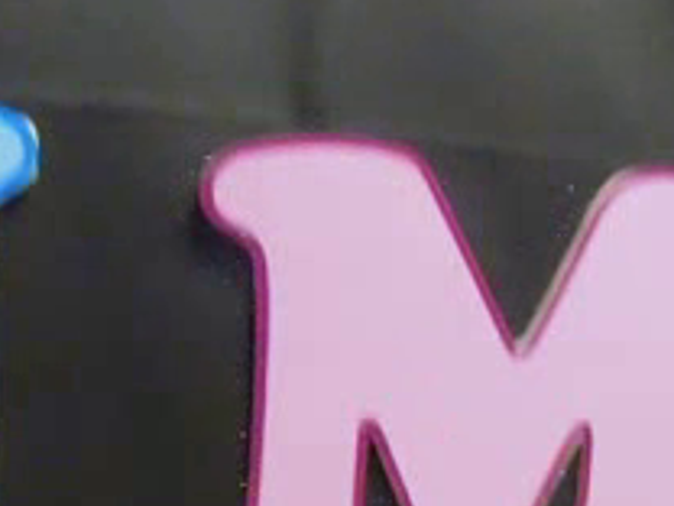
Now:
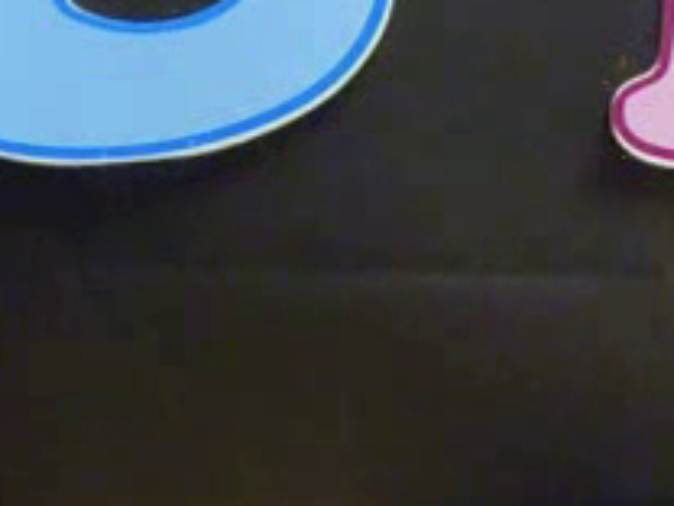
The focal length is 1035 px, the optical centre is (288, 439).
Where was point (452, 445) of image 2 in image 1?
out of view
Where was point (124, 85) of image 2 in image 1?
out of view
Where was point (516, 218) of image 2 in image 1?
out of view
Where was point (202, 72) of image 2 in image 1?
out of view
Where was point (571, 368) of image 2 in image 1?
out of view
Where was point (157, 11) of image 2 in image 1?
out of view
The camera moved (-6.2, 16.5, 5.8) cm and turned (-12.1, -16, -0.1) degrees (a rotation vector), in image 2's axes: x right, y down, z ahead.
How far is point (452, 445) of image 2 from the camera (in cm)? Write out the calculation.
Same point in image 1: out of view, so can't triangulate
Estimated depth ~ 59.0 cm
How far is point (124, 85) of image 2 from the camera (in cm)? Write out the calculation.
Same point in image 1: out of view, so can't triangulate
Estimated depth ~ 48.9 cm
